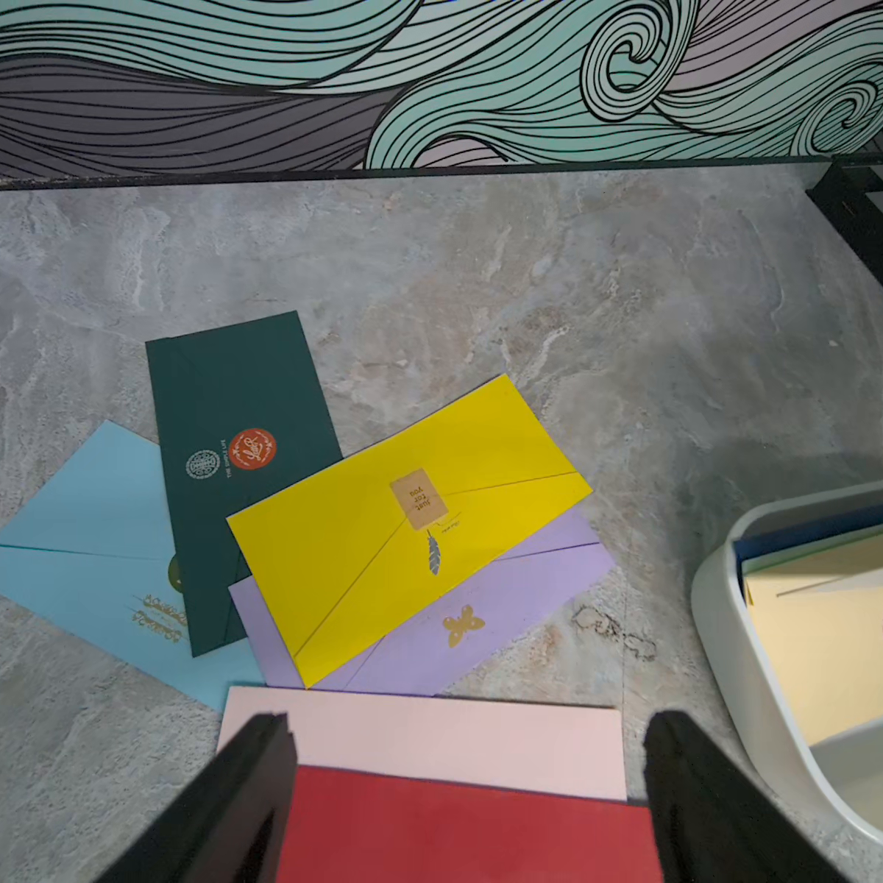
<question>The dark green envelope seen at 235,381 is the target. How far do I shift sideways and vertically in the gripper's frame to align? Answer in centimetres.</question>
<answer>16.9 cm left; 3.3 cm down</answer>
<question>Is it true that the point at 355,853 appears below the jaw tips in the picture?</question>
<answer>Yes</answer>
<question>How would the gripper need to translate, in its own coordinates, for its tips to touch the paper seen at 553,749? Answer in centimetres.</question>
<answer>4.8 cm right; 17.8 cm down; 11.4 cm forward</answer>
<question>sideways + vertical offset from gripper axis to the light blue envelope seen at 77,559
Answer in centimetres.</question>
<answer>23.8 cm left; 10.4 cm down</answer>
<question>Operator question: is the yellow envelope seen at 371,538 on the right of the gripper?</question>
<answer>No</answer>
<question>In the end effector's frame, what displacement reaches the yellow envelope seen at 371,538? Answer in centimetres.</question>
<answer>6.2 cm left; 10.4 cm down; 19.9 cm forward</answer>
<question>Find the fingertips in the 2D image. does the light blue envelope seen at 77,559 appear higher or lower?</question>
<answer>Higher</answer>
